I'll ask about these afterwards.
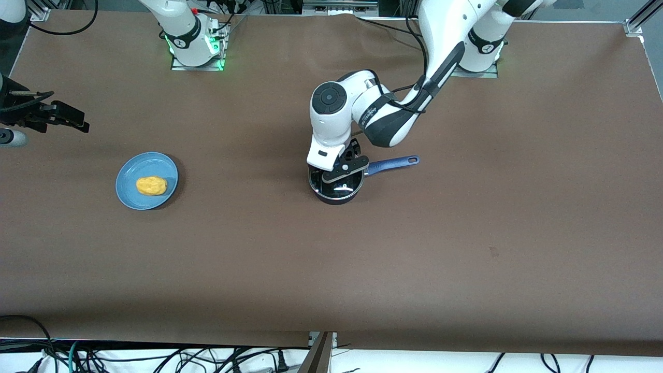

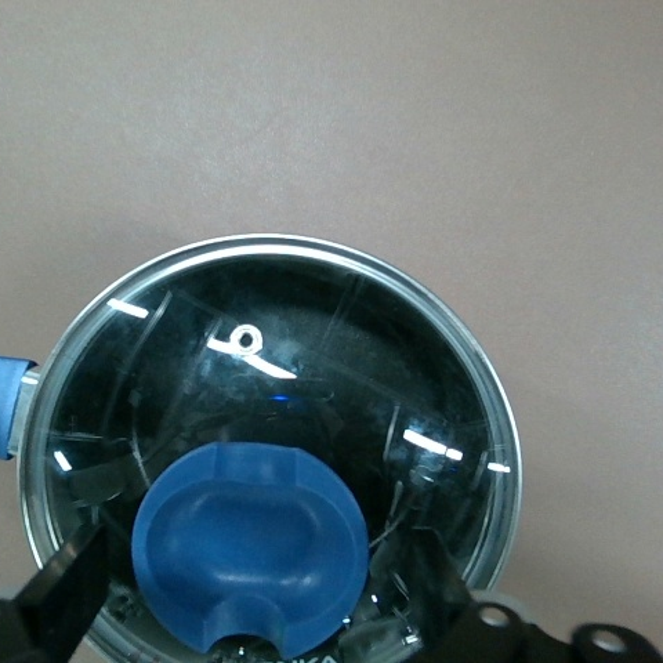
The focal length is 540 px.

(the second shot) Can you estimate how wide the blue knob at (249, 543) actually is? Roughly 6.1 cm
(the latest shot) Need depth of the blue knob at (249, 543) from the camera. Roughly 13.9 cm
